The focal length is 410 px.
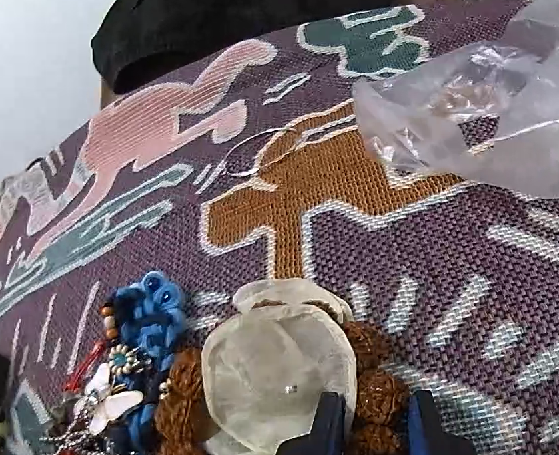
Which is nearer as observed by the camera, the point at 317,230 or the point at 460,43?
the point at 317,230

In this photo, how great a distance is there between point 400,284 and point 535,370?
0.061m

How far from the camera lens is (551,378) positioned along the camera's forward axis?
3.95 inches

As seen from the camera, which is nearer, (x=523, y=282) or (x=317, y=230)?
(x=523, y=282)

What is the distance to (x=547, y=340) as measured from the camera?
4.32 inches

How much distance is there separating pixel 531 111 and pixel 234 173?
18.1 cm

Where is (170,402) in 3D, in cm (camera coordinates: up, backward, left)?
(-6.0, -13.5, 4.2)

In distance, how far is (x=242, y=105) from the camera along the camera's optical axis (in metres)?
0.326

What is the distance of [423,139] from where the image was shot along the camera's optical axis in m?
0.149

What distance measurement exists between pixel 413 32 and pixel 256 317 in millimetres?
275

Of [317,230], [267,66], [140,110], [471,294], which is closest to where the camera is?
[471,294]

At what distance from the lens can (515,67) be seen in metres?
0.167

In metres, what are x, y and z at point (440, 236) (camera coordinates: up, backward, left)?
(-0.003, -0.158, -0.065)

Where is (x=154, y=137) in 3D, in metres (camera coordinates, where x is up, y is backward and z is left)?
(0.083, -0.358, 0.115)

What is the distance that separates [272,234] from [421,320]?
88 millimetres

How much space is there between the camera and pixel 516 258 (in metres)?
0.136

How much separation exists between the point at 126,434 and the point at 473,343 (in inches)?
5.55

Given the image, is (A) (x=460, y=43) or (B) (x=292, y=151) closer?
(B) (x=292, y=151)

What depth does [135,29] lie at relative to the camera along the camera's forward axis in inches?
20.25

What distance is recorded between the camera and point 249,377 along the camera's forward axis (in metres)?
0.125

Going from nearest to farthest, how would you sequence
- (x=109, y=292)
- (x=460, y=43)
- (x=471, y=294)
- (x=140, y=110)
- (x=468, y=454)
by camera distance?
(x=468, y=454) → (x=471, y=294) → (x=109, y=292) → (x=460, y=43) → (x=140, y=110)

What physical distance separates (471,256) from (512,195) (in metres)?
0.039

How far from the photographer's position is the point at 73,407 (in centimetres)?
16.6
